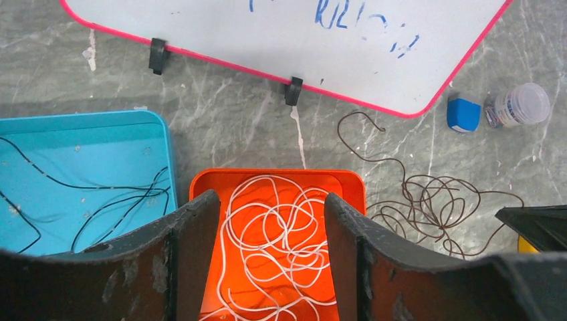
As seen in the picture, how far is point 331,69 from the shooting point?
0.32m

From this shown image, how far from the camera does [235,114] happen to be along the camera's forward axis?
0.35m

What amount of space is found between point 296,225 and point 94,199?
0.22 metres

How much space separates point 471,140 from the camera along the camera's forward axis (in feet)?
1.44

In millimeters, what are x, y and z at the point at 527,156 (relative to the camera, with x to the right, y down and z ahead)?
(403, -10, 469)

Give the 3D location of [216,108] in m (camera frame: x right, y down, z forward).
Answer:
(-0.078, -0.064, 0.341)

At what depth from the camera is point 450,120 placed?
424 mm

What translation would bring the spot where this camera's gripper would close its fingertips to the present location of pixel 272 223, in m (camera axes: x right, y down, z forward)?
(-0.006, 0.054, 0.188)

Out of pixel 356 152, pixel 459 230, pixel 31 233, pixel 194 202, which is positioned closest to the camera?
pixel 194 202

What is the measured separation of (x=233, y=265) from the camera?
12.63 inches

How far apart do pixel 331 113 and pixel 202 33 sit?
0.601ft

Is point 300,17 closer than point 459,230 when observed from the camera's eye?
Yes

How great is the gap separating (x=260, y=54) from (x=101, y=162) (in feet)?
0.67

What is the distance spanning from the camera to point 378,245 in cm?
7.9

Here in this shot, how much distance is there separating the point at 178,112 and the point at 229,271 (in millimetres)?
188

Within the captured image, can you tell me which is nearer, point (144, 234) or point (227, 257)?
point (144, 234)

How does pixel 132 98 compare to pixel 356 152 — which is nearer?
pixel 132 98

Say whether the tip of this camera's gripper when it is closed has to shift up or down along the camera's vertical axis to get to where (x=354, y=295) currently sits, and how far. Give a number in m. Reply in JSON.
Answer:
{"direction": "down", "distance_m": 0.024}

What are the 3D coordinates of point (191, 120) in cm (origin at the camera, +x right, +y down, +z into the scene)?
(-10.5, -4.8, 33.1)

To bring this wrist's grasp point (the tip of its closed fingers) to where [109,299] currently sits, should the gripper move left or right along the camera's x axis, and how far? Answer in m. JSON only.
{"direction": "left", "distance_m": 0.028}

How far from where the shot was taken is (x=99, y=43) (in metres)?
0.32

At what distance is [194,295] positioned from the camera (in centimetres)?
10.8

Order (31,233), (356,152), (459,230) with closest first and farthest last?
(31,233), (356,152), (459,230)

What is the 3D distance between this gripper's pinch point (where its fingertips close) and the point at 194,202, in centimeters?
4.3

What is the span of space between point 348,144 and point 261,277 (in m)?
0.20

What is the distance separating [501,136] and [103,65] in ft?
1.87

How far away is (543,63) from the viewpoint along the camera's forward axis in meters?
0.51
